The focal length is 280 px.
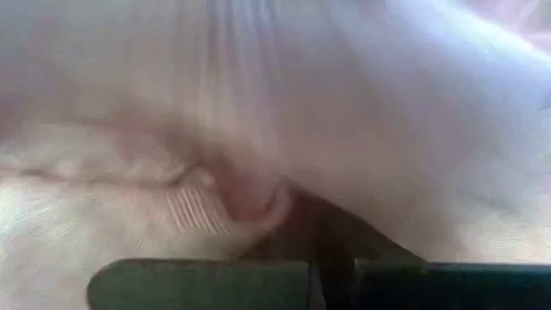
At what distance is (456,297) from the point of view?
0.113 ft

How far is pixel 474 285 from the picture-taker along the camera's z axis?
0.03m

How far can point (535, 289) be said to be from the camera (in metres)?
0.03

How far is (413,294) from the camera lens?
0.04 meters
